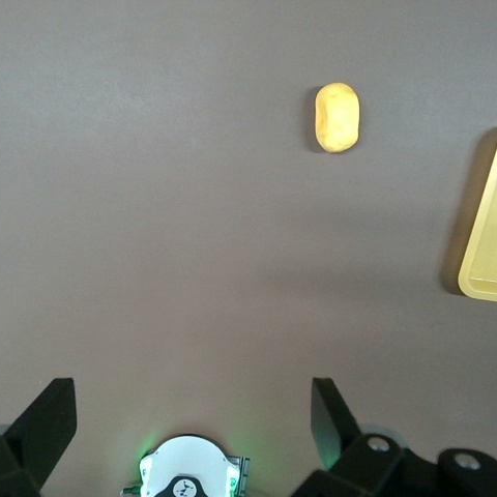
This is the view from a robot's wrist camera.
How far does the potato extend at its longest? Use a full sentence. Answer: The true length of the potato, not its pixel size, is 9.1 cm.
How wide is the potato, so I know how far to open the claw? Use a full sentence. Answer: To grasp the potato, the gripper must open about 6.1 cm.
camera to the potato distance pls
Use a full sentence. Answer: The picture puts the potato at a depth of 53.6 cm.
